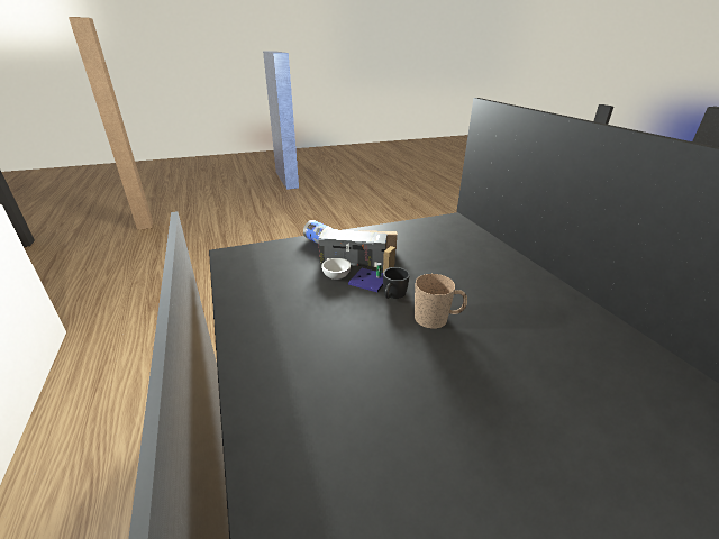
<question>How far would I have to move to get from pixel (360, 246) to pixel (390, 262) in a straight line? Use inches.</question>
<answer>4.2</answer>
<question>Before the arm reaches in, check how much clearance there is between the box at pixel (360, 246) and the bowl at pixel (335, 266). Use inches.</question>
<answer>1.2</answer>
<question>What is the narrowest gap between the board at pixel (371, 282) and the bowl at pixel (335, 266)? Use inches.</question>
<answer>0.7</answer>
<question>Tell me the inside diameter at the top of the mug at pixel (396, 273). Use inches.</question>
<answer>2.6</answer>
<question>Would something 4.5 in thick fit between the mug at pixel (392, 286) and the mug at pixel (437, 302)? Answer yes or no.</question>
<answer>no</answer>
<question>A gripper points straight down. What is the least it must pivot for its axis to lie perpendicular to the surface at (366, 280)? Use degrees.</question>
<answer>1</answer>
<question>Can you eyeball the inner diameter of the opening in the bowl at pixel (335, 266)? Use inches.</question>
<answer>3.0</answer>
